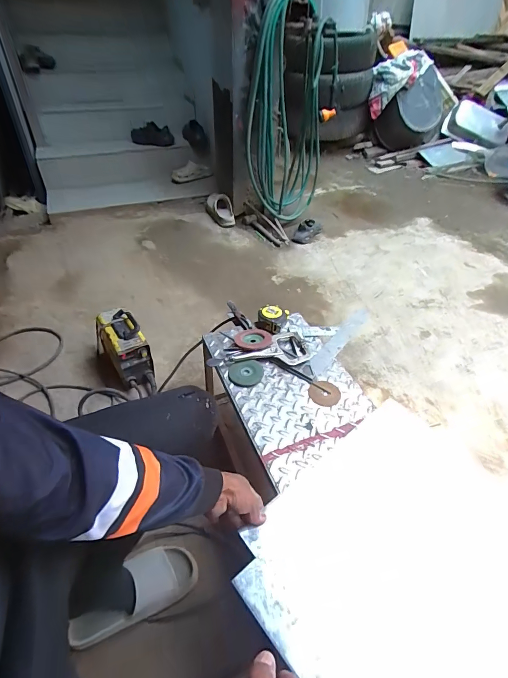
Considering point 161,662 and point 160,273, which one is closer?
point 161,662

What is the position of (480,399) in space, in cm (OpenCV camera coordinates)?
(79.2, 21.2, 126.7)

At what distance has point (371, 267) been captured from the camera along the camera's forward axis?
6.372ft

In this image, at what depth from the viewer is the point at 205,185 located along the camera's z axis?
249.8 cm

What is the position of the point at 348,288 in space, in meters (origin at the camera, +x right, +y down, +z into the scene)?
(0.465, -0.247, 1.775)

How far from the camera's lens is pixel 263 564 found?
22.78 inches

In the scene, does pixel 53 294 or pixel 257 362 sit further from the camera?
pixel 53 294

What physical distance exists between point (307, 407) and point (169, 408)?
373mm

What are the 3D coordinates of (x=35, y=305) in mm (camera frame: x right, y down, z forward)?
(-922, -143, 1527)

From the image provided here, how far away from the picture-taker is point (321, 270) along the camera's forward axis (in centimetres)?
181.3

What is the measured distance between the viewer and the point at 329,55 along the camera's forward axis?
2.167m

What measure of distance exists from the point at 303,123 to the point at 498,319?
1675 millimetres

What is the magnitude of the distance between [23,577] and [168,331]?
1122mm

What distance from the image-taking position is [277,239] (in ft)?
6.782

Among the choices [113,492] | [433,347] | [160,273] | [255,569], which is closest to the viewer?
[113,492]

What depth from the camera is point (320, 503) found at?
681mm

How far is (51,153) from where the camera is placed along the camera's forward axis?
195.6cm

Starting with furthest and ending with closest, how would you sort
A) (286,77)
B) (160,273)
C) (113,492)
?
(286,77)
(160,273)
(113,492)

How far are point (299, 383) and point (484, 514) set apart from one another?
62.0 cm

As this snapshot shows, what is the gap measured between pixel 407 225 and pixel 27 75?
2458mm

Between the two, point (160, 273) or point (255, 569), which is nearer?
point (255, 569)

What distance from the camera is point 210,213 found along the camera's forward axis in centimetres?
209.2

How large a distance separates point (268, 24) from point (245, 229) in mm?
935
